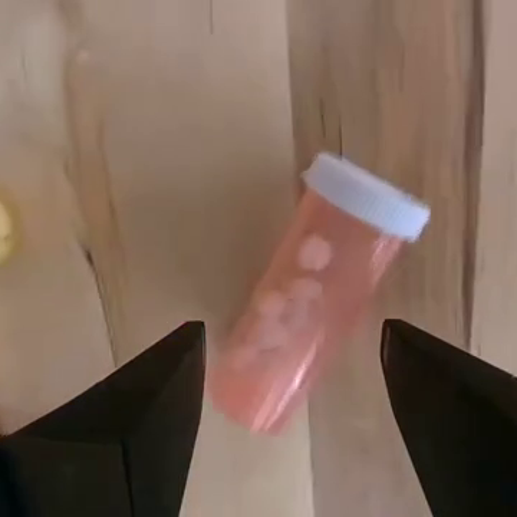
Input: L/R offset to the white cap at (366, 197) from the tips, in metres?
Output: right 0.013
